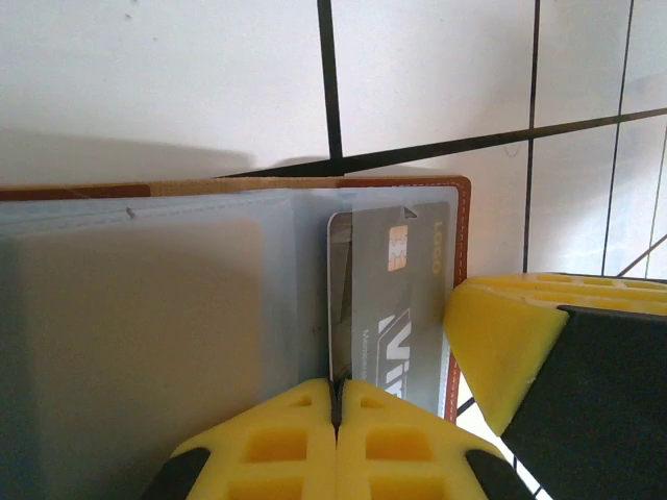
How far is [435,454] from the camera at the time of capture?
0.064m

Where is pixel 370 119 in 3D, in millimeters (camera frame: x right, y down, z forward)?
(10, -33, 103)

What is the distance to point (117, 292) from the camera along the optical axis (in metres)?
0.061

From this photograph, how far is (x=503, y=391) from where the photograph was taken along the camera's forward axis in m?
0.099

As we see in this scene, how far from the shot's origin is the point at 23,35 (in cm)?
5.8

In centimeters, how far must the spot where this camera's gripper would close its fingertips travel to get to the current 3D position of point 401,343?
2.7

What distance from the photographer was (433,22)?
0.368ft

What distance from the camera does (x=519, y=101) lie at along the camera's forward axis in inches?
5.85

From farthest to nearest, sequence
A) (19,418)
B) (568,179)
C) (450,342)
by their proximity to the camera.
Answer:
(568,179) > (450,342) > (19,418)

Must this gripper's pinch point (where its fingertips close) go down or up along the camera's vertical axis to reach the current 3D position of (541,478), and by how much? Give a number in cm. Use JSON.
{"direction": "down", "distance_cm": 1.8}

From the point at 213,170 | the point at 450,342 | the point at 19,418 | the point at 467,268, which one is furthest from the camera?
the point at 467,268

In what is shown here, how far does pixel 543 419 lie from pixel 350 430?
53 millimetres

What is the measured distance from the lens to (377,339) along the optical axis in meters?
0.103

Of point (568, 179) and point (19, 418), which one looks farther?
point (568, 179)

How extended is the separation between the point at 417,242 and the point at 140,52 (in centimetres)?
7.5

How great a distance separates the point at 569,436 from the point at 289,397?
0.063 meters

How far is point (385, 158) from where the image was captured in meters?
0.109

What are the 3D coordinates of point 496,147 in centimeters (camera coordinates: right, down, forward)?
(5.8, -3.7, 14.4)

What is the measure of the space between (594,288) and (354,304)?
72 mm

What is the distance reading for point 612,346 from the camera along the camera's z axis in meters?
0.086

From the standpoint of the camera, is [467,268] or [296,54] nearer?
[296,54]

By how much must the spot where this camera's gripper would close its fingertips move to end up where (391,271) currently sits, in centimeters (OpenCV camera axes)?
(1.3, -2.9, 0.9)

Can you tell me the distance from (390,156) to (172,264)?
0.218ft

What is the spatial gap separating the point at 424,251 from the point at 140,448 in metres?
0.080

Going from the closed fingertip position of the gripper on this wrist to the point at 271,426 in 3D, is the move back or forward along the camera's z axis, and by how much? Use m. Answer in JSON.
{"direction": "back", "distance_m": 0.023}

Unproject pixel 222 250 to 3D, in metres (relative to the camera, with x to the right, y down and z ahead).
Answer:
(-0.019, 0.000, 0.071)

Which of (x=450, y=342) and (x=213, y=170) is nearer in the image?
(x=213, y=170)
